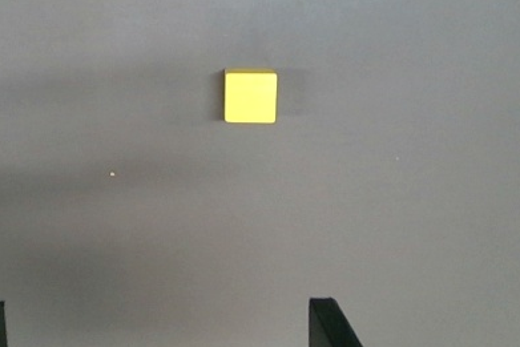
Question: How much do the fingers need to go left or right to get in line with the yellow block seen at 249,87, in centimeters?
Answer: right by 7 cm

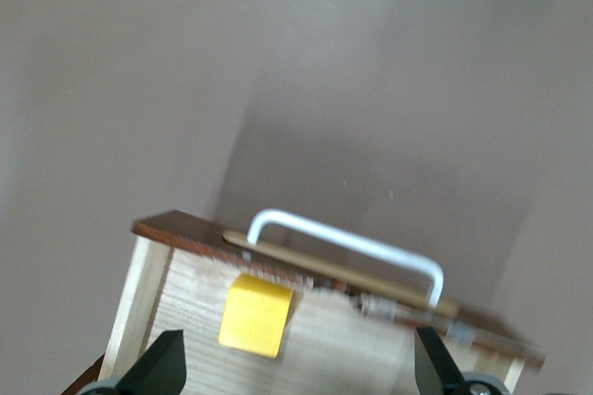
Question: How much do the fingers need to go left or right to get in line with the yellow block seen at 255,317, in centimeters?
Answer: left by 4 cm

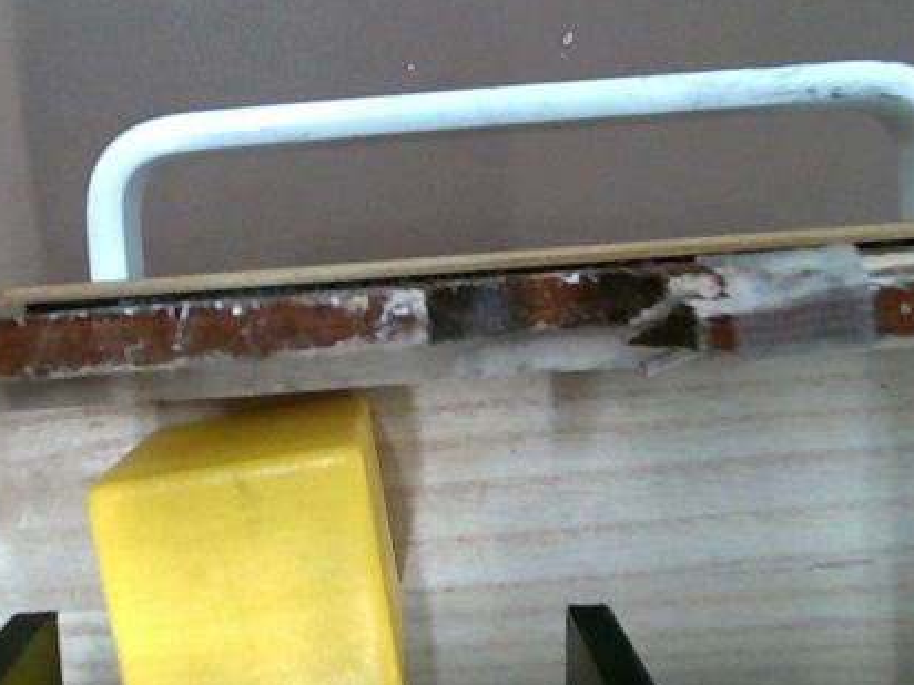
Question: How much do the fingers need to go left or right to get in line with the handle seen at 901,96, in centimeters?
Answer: right by 11 cm

